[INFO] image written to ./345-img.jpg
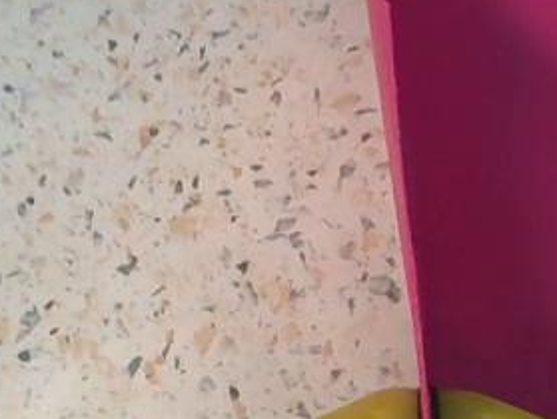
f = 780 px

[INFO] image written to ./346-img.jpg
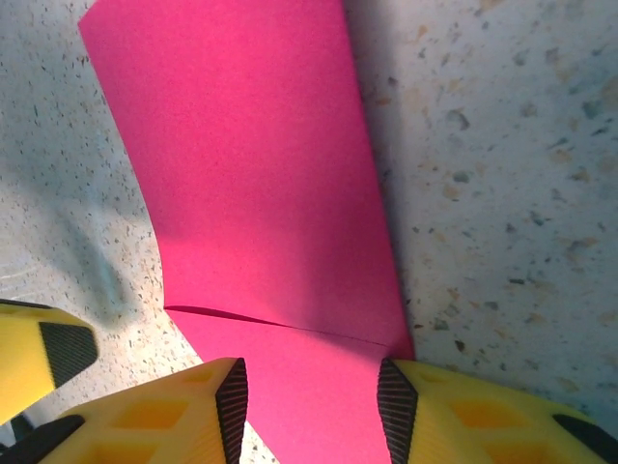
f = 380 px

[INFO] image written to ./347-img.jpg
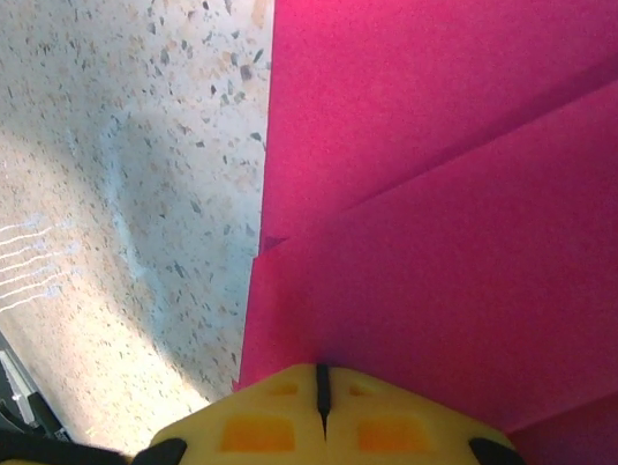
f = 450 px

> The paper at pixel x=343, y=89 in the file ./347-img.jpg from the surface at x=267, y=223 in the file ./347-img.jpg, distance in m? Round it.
0.03 meters.
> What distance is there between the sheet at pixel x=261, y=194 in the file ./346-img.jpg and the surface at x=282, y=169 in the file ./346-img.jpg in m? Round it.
0.01 meters.
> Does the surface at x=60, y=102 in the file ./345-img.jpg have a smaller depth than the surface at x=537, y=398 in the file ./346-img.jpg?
No.
